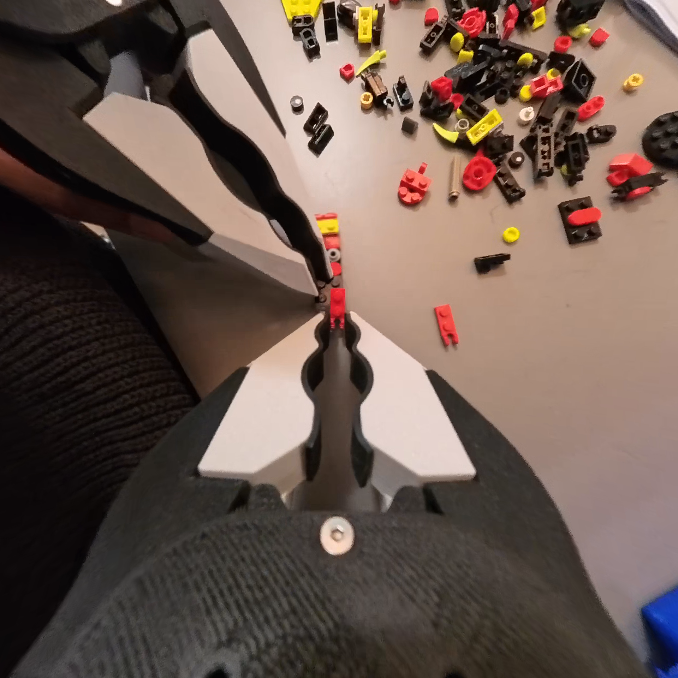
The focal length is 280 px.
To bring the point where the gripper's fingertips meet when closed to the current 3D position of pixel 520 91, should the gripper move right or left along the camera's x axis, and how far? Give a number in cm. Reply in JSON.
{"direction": "right", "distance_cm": 10.8}

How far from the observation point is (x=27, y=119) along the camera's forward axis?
0.067 metres

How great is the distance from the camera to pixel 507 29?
0.554 ft

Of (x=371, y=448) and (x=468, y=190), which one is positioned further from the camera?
(x=468, y=190)

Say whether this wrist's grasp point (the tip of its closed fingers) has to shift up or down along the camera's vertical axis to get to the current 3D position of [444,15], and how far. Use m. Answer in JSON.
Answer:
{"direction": "up", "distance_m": 0.190}

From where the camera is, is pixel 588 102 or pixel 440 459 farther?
pixel 588 102

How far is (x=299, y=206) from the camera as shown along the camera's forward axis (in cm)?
12.8

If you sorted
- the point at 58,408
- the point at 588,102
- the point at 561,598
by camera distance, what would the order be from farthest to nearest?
1. the point at 588,102
2. the point at 58,408
3. the point at 561,598

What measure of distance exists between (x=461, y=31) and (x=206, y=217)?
0.645 ft

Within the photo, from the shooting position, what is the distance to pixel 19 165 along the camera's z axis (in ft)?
0.294

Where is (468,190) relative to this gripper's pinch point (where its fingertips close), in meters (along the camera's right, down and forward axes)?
(0.076, -0.074, 0.015)

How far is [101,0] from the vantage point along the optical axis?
75mm

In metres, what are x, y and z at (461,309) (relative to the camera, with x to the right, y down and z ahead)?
(0.070, -0.017, 0.162)

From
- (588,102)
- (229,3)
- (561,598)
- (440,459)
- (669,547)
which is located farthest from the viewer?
(229,3)

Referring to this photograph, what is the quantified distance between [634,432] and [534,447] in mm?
52

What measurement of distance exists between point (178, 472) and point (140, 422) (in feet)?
0.279

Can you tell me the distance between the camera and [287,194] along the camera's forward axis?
12.3 cm

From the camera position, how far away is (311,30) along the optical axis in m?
0.180

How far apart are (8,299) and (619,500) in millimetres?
291

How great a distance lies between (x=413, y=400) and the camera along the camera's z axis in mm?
83

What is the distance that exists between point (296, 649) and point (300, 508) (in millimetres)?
129

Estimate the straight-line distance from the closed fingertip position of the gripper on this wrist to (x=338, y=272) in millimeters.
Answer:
26

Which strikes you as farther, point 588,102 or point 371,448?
point 588,102

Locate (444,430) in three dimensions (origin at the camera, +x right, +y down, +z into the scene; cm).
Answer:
(2.7, 2.4, 7.4)

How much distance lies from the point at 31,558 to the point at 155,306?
120 mm

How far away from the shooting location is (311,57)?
0.594 feet

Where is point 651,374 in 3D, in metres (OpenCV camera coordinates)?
(0.167, 0.019, 0.152)
